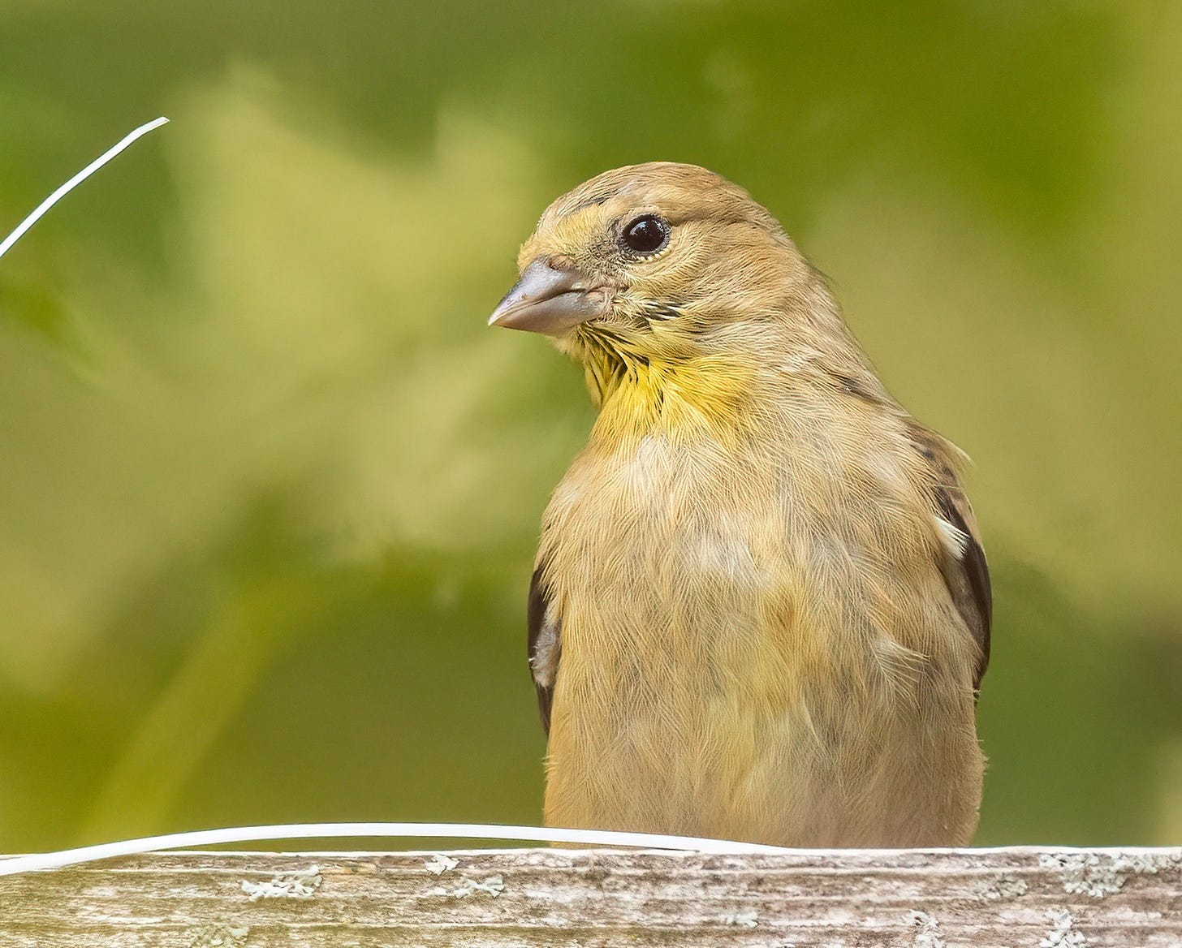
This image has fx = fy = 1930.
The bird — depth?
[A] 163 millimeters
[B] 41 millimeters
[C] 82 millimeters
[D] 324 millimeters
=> A
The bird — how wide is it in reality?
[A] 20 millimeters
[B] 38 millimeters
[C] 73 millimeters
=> B
